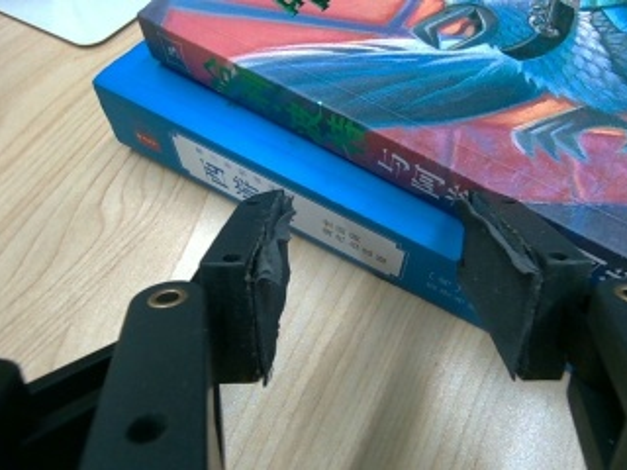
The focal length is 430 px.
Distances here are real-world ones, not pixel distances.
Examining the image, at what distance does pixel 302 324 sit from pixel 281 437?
0.105ft

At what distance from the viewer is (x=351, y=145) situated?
0.388 feet

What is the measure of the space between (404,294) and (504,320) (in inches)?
2.20

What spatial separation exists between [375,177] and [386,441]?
2.85 inches

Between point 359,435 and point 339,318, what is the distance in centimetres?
3.4

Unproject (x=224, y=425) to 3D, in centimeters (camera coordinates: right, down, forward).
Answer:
(-2.4, 5.2, 11.8)

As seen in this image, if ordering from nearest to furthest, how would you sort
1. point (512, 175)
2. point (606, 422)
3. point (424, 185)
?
point (606, 422)
point (512, 175)
point (424, 185)

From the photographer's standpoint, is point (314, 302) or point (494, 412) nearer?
point (494, 412)

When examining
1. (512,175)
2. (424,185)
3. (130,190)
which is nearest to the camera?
(512,175)

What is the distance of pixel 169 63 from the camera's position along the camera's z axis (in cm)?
14.5

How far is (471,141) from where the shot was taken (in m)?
0.105

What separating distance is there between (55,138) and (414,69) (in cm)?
14.7

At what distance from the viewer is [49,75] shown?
201 millimetres

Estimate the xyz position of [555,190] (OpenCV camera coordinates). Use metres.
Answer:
(0.053, -0.010, 0.089)

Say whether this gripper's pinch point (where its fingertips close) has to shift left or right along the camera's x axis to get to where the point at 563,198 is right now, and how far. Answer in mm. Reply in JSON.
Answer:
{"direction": "right", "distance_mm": 34}

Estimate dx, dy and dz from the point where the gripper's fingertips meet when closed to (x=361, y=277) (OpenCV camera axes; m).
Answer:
(-0.004, 0.007, 0.026)

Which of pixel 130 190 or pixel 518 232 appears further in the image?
pixel 130 190

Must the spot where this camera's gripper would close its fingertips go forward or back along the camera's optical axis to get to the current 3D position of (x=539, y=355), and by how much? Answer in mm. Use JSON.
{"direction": "back", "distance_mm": 39}

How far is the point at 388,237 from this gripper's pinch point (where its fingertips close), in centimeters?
0.8

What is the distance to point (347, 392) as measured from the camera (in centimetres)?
12.0

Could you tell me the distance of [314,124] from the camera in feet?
0.398

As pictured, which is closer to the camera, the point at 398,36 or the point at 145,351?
the point at 145,351

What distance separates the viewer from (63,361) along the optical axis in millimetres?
131

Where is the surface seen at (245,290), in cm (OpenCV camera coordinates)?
(-1.1, 1.0, 7.5)

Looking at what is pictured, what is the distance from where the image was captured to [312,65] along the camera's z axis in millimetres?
121

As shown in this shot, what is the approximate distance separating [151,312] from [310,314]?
0.068 metres

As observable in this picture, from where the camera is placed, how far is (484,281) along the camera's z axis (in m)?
0.084
